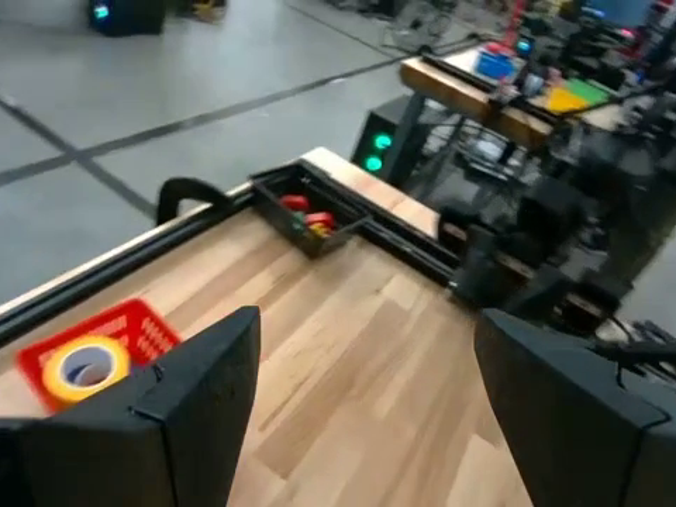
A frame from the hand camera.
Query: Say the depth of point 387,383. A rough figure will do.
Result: 0.53m
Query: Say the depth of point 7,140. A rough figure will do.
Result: 2.08m
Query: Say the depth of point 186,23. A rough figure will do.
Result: 3.96m
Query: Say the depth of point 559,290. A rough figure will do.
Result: 0.44m
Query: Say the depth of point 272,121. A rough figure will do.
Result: 3.01m
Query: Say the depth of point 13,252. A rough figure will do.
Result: 1.60m
